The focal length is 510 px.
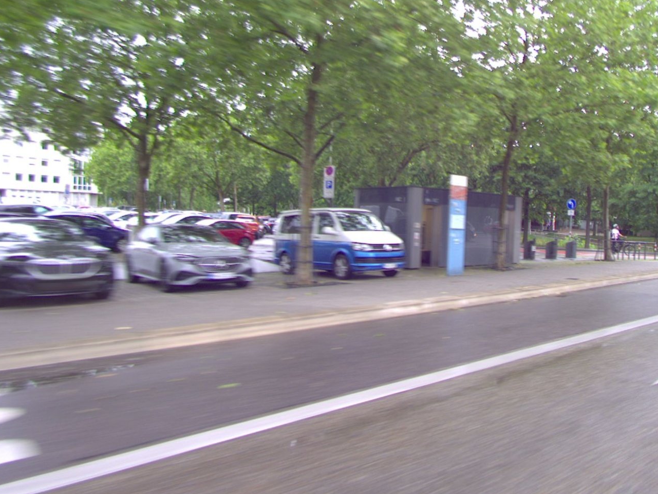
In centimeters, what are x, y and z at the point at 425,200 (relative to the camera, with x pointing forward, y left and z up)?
(1638, -315, 146)

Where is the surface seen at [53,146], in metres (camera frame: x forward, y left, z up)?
(22.15, 11.23, 3.99)

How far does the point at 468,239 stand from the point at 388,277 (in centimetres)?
539

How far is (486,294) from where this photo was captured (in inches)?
408

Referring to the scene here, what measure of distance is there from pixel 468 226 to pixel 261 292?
9716 mm

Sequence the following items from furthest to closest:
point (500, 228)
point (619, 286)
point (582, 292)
point (500, 228) > point (619, 286) > point (582, 292)

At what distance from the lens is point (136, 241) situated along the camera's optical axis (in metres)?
13.4

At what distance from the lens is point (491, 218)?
1843 centimetres

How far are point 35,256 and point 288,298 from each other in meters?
4.14

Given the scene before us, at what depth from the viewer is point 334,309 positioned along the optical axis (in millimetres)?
8363

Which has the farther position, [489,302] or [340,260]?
[340,260]

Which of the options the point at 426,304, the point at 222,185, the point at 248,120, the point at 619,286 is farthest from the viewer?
the point at 222,185

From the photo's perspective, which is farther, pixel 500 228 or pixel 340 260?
pixel 500 228

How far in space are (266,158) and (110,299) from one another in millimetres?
17114

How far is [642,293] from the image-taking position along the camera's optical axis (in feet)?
36.7

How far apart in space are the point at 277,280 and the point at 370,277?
8.26 ft

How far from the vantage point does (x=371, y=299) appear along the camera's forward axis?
30.7ft

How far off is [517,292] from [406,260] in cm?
352

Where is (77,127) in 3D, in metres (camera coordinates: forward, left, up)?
(21.09, 9.81, 4.55)

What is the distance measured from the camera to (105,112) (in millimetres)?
20063

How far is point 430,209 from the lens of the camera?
1888cm

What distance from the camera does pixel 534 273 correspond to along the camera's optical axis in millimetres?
14458

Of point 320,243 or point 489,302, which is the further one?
point 320,243
